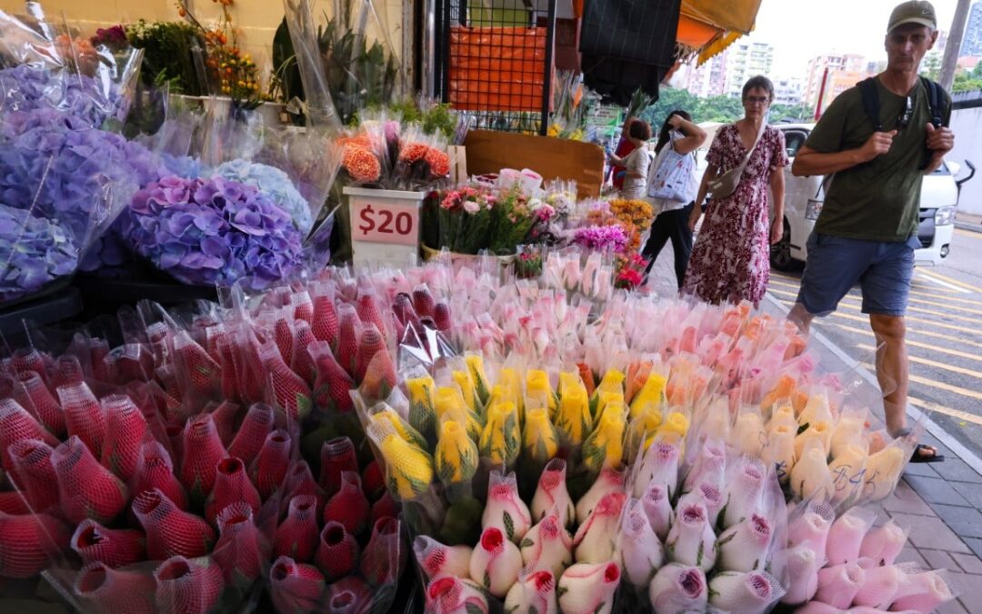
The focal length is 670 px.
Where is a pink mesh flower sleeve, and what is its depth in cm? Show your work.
Position in the image: (122, 435)
Edge pixels: (122, 395), (124, 480)
Size in the image = √((124 - 122)² + (480 - 395)²) = 85 px
Real size ≈ 7.6 cm
Distance from the camera = focal length · real size / size in the image = 670 · 7.6 / 85 = 59.9 cm
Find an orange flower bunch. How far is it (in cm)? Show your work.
Position in the image: (624, 219)
Edge pixels: (590, 209), (650, 225)
Size in the image = √((650 - 590)² + (225 - 209)²) = 62 px
Real size ≈ 18.4 cm
Distance from the camera = focal length · real size / size in the image = 670 · 18.4 / 62 = 198.8 cm
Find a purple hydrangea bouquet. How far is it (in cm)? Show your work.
Position in the image: (212, 233)
Edge pixels: (124, 213), (301, 250)
Size in the image = √((301 - 124)² + (250 - 213)²) = 181 px
Real size ≈ 25.0 cm
Distance from the camera = focal length · real size / size in the image = 670 · 25.0 / 181 = 92.5 cm
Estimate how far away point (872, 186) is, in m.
1.674
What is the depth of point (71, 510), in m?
0.568
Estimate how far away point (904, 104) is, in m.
1.625
